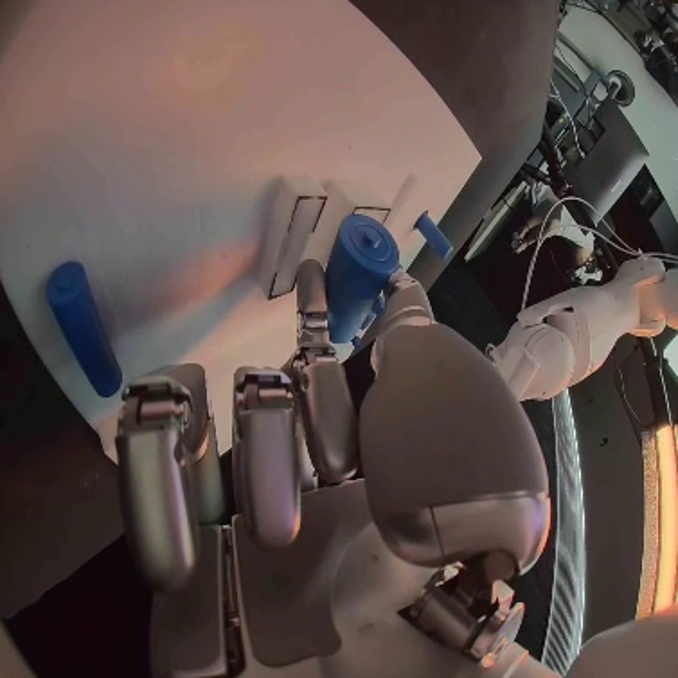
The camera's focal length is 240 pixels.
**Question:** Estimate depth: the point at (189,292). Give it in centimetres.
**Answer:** I'd estimate 10.0 cm.

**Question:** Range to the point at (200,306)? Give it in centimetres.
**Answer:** 11.1 cm, roughly.

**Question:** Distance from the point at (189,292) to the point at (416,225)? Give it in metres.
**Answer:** roughly 0.203 m

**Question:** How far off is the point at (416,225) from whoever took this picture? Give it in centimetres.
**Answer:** Around 22.2 cm.

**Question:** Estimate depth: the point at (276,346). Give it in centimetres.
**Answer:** 21.1 cm from the camera.

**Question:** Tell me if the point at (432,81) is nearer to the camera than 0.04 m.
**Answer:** no

